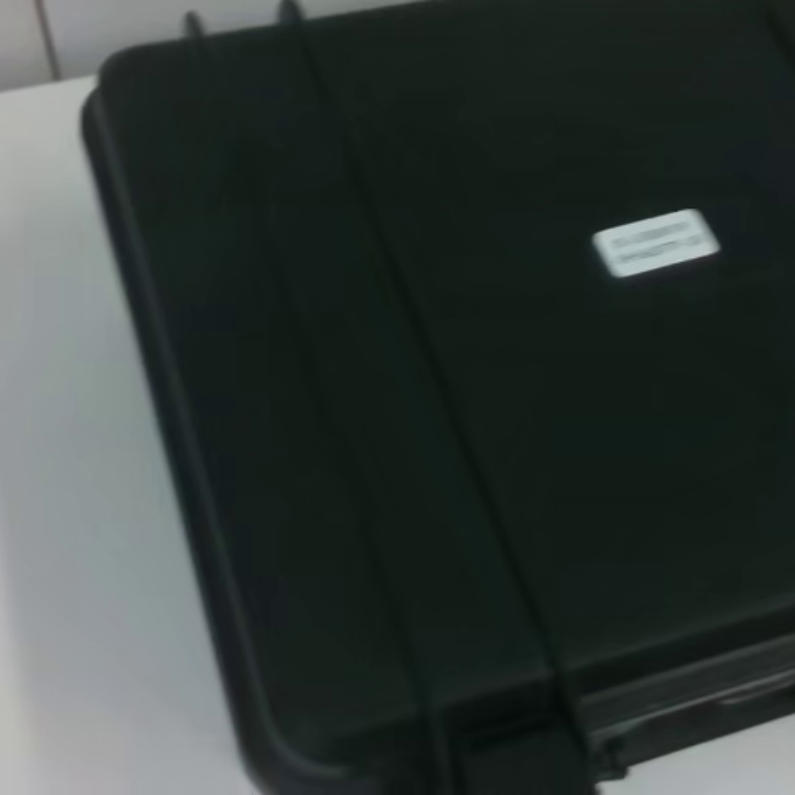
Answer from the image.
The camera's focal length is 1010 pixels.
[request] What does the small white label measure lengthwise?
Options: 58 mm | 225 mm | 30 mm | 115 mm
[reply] 30 mm
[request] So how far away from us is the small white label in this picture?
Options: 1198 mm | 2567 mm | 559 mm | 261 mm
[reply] 261 mm
